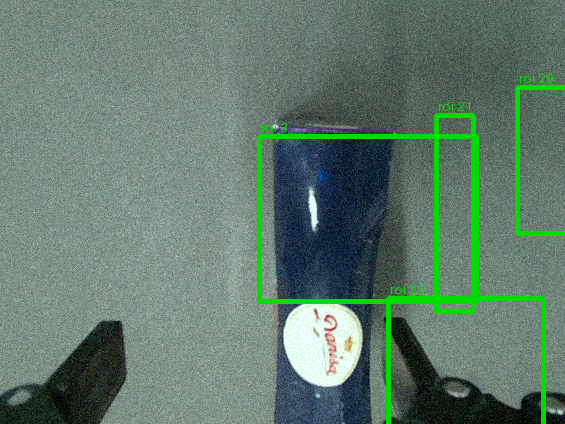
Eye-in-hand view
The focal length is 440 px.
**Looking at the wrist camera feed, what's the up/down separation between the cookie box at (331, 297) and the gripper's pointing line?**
On the wrist cam picture, the cookie box at (331, 297) is away from where the fingers aim, vertically, by 1.1 cm up.

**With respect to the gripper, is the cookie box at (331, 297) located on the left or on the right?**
In the photo, the cookie box at (331, 297) is found to the right of the gripper.

